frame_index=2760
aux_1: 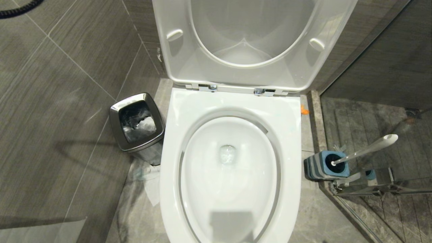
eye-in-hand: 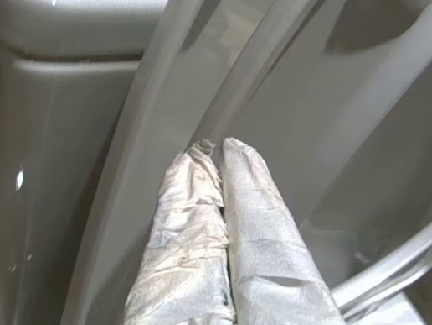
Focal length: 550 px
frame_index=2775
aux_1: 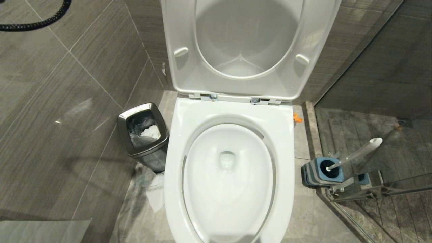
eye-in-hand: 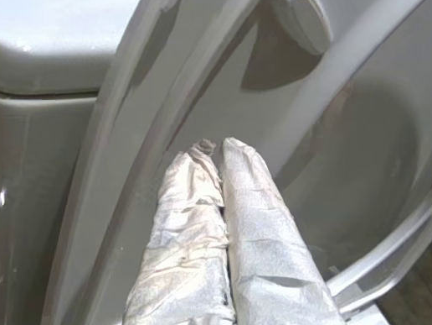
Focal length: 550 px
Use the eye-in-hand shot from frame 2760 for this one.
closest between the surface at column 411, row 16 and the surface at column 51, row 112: The surface at column 411, row 16.
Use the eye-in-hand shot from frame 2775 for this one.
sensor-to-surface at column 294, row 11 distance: 220 mm.
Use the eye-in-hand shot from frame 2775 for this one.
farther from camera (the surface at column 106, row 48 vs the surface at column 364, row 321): The surface at column 364, row 321.
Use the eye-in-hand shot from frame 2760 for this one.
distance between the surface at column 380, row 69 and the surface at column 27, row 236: 221 mm.
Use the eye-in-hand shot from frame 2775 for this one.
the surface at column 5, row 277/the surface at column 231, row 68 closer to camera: The surface at column 231, row 68.
